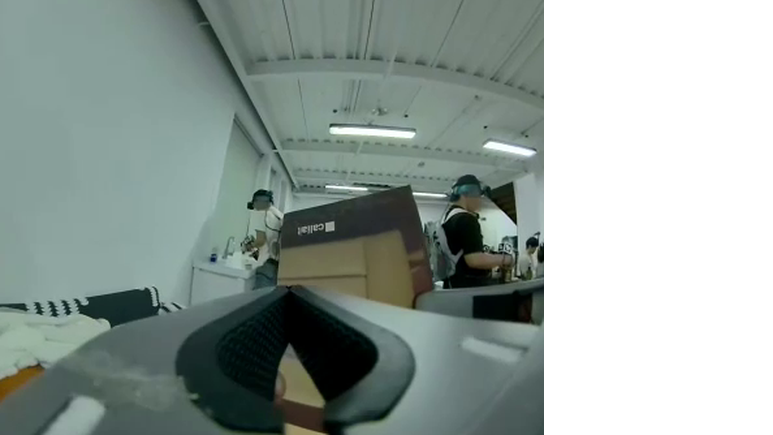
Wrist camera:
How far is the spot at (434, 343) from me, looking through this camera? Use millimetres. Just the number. 52
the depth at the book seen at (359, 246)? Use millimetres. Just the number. 198
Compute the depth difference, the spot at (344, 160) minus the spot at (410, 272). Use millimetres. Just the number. 3582
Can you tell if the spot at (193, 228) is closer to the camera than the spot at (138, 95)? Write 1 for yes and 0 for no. 0
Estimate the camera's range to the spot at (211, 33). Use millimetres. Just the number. 1308
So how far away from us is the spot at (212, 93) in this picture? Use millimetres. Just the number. 1577
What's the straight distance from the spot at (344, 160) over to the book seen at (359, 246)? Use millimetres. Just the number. 3981
